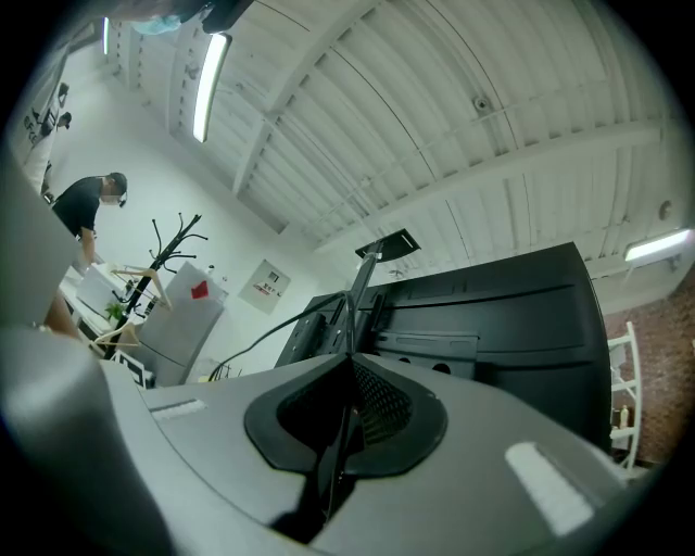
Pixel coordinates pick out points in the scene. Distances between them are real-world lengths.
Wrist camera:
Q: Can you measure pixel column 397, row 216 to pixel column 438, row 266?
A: A straight line from pixel column 397, row 216 to pixel column 438, row 266 would be 1.03 m long.
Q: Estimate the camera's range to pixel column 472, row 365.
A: The scene depth at pixel column 472, row 365 is 0.17 m.
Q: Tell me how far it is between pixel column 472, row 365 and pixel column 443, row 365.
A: Between pixel column 472, row 365 and pixel column 443, row 365, the distance is 0.04 m.
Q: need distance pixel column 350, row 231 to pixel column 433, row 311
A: The segment joining pixel column 350, row 231 and pixel column 433, row 311 has a length of 1.74 m.
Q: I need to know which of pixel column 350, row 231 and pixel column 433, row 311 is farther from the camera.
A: In this photo, of pixel column 350, row 231 and pixel column 433, row 311, the more distant one is pixel column 350, row 231.
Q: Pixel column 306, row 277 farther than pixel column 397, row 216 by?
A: The camera's distance to pixel column 306, row 277 is greater than its distance to pixel column 397, row 216 by 0.92 m.
